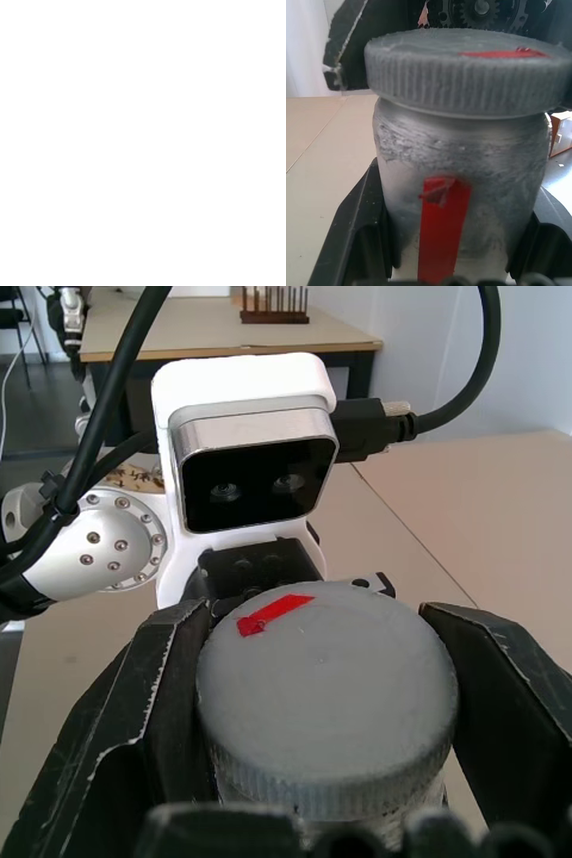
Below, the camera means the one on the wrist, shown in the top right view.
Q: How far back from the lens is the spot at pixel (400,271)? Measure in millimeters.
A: Roughly 69 millimeters from the viewpoint.
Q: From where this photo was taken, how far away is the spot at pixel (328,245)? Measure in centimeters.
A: Roughly 5.4 centimeters.
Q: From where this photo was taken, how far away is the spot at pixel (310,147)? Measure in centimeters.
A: Estimated at 42.0 centimeters.
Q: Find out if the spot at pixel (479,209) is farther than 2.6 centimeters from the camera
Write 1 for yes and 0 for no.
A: 1
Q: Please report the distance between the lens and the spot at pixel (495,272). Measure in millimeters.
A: 67 millimeters, roughly.
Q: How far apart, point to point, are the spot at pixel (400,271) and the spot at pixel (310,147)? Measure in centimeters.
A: Looks like 41.0 centimeters.
